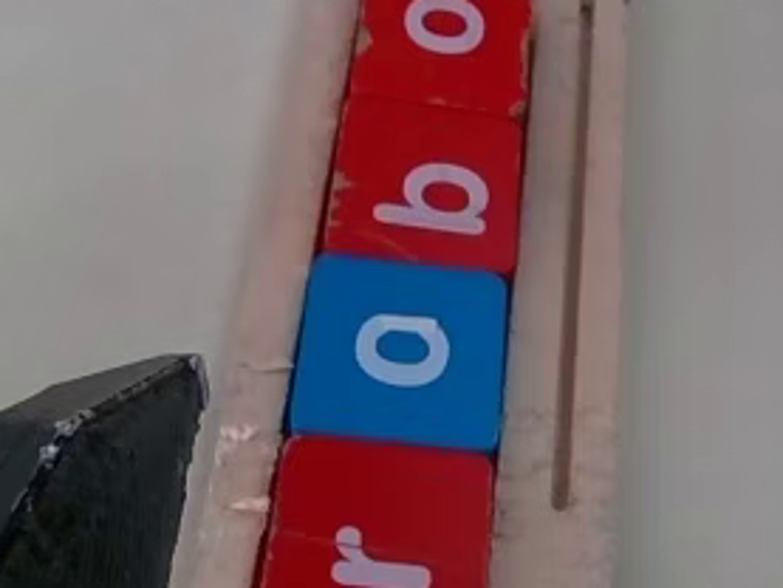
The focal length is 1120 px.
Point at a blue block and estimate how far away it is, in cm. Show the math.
Location: (402, 340)
Endpoints: (299, 341), (502, 363)
Apparent size = sqrt((502 - 299)**2 + (363 - 341)**2) = 204 px
True size ~ 3.0 cm
Depth = focal length * true size / apparent size = 1120 * 3.0 / 204 = 16.5 cm
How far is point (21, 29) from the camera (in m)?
0.195
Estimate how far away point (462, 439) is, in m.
0.158
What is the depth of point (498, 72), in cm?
19.3
